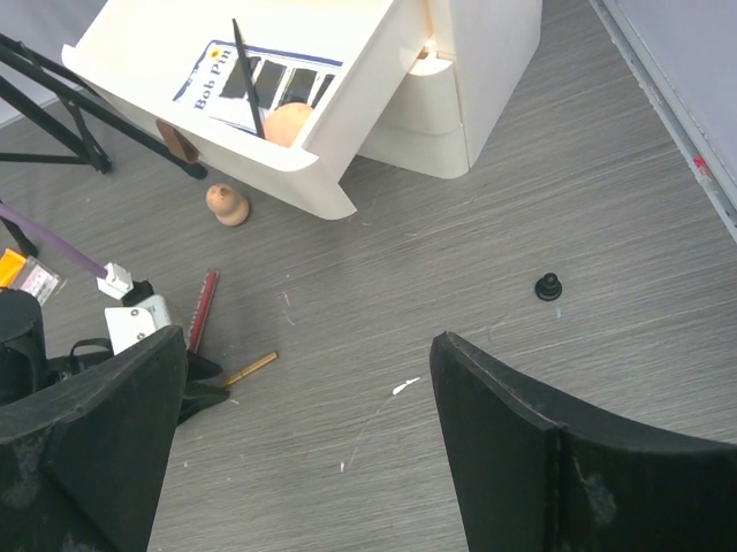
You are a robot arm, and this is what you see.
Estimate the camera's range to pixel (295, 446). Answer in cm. 44.7
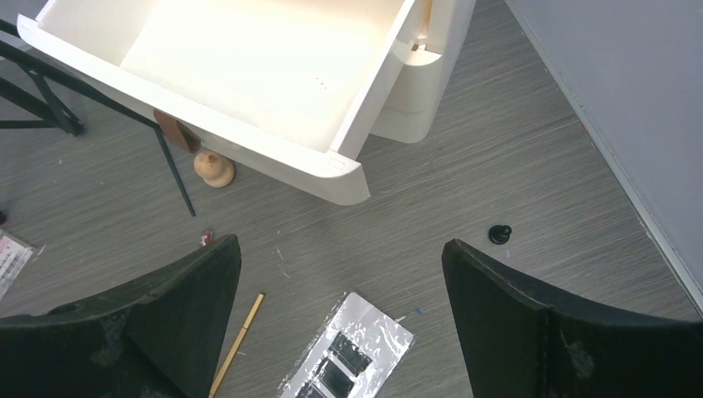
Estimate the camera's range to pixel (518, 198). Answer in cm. 39.7
